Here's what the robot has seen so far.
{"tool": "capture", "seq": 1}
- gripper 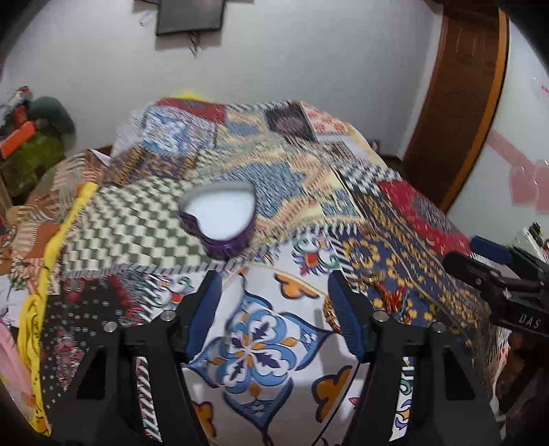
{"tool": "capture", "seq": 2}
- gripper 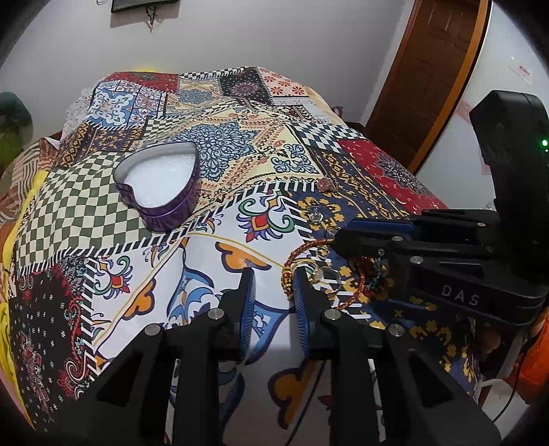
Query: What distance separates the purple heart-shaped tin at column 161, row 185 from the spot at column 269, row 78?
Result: 62.5 cm
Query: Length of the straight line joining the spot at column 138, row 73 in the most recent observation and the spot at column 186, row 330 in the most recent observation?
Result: 77.4 cm
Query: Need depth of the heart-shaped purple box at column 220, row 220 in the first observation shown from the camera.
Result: 23.5 cm
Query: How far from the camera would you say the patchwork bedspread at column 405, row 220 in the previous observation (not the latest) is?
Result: 27.8 cm
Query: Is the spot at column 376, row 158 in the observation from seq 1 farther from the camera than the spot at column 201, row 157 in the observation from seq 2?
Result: yes
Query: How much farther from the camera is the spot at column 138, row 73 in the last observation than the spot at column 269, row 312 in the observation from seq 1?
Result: 30.2 cm
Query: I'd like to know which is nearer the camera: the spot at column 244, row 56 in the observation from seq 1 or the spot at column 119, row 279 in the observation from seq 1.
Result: the spot at column 119, row 279 in the observation from seq 1
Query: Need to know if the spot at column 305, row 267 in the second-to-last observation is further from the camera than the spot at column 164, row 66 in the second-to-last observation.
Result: no
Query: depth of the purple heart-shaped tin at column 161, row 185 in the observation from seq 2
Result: 18.5 cm
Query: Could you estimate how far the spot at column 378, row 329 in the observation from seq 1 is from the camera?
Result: 6.6 cm
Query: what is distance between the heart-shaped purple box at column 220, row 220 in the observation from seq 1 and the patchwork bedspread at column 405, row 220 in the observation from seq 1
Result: 26.4 cm
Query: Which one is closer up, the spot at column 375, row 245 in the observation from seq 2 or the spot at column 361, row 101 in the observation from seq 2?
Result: the spot at column 375, row 245 in the observation from seq 2
